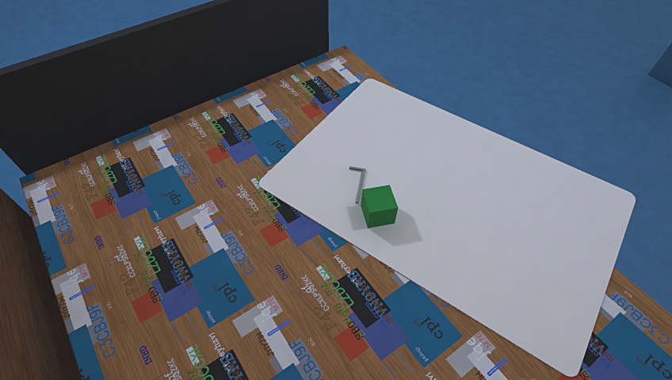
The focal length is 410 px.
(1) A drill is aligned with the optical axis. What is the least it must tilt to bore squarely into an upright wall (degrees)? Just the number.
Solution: 53
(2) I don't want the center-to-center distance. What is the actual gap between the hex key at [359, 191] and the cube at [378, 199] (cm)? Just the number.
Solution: 0.5
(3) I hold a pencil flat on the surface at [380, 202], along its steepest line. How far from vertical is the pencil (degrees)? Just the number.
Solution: 90
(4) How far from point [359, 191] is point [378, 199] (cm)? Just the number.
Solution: 6.7
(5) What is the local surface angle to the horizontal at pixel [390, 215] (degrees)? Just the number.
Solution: 90
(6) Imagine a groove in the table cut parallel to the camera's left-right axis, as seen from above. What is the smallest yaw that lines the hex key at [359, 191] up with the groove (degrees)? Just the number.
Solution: 79
